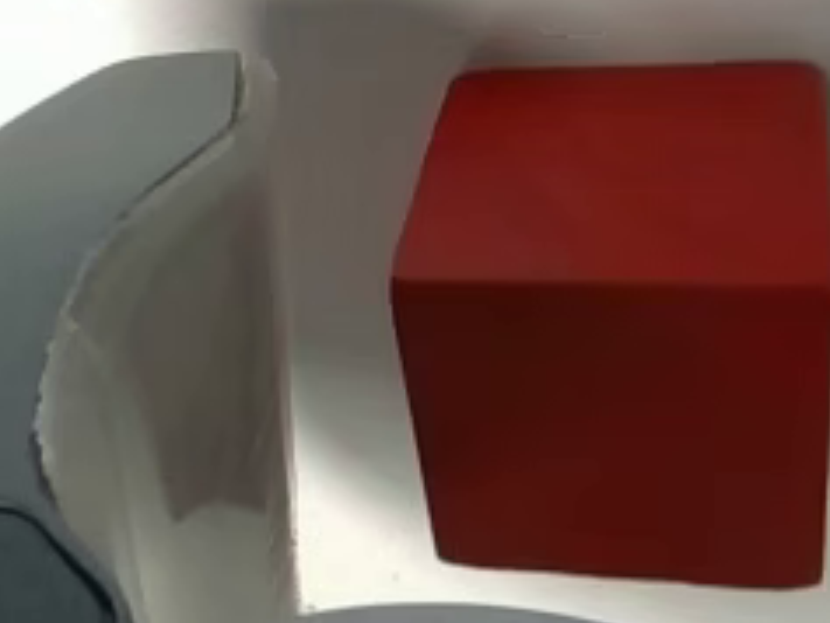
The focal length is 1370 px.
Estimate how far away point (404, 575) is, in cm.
21.5
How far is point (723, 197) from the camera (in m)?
0.126
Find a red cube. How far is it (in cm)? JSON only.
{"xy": [618, 316], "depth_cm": 11.9}
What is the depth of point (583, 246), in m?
0.123
